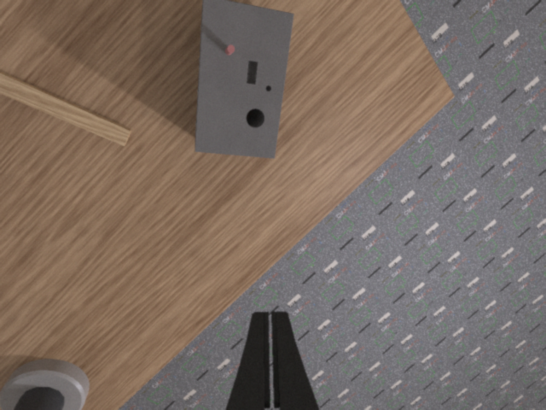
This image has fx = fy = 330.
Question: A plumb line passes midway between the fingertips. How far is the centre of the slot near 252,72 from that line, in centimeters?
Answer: 10.3 centimetres.

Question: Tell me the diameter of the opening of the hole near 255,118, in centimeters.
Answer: 1.6 centimetres.

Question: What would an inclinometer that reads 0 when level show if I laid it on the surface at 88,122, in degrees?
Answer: 0°.

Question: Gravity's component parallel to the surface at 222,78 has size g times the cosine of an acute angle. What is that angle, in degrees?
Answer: 90°.

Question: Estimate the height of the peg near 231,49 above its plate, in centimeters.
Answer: 2.1 centimetres.

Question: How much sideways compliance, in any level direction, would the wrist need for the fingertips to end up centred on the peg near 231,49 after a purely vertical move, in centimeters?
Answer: 11.6 centimetres.

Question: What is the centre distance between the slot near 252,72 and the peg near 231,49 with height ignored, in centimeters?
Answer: 2.3 centimetres.

